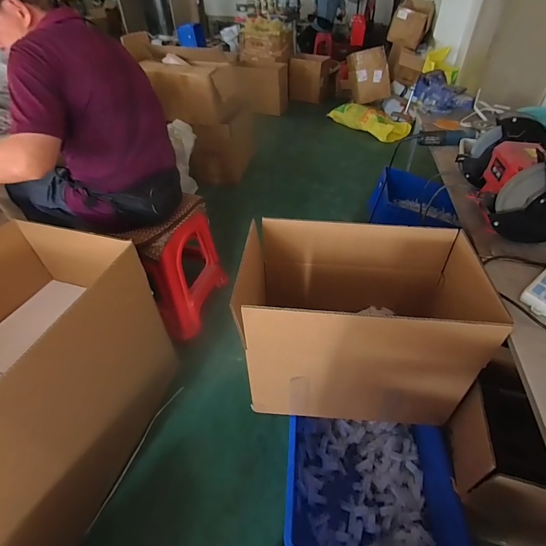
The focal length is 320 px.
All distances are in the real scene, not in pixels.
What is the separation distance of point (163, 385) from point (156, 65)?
185.1 centimetres

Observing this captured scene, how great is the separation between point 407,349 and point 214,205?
7.440 feet

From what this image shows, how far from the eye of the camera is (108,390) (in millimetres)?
953

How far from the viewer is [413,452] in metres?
1.065

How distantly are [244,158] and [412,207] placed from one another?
1428 millimetres

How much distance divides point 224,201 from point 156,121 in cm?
167.3

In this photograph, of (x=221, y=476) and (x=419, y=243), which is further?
(x=221, y=476)

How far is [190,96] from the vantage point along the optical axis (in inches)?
83.00

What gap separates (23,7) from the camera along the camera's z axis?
835 millimetres

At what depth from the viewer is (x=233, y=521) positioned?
107.8cm

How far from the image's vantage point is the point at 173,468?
1.176 meters

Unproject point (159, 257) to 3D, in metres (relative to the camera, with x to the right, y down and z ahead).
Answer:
(-0.396, -0.068, 1.188)

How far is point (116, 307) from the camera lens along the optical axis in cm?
88.5

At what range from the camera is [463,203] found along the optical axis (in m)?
0.978

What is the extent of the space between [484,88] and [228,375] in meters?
2.520

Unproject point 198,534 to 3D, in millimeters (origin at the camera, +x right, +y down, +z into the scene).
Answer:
(-209, 748, 1068)

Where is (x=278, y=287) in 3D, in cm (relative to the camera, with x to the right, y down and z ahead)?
(2.2, 3.3, 104.1)

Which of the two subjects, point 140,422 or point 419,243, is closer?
point 419,243

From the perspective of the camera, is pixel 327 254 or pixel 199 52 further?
pixel 199 52

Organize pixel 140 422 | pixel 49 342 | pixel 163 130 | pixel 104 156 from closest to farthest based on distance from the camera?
pixel 49 342 < pixel 104 156 < pixel 163 130 < pixel 140 422

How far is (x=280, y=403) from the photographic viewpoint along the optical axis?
2.972 feet

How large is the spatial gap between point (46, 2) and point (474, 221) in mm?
1356

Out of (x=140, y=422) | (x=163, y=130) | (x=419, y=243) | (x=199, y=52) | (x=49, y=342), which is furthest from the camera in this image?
(x=199, y=52)
